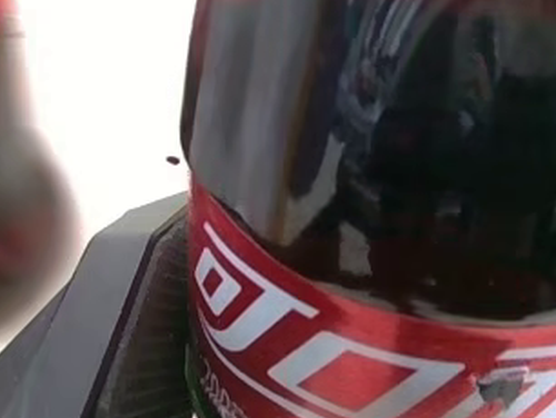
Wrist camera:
Relative to the camera, the surface at (151, 320) sits at a depth of 0.072m.
The 3D distance between the surface at (387, 402) and the surface at (240, 371) comes to 0.015m.
The distance between the lens and the surface at (522, 408) is 0.060m.
The surface at (335, 326) lies at roughly 0.059m from the camera.
The estimated depth of the surface at (387, 402) from the camera is 0.060m.
The Euclidean distance from the surface at (522, 408) to the surface at (151, 320) measures 0.035m.
From the look of it, the surface at (240, 371) is 0.068m from the camera.
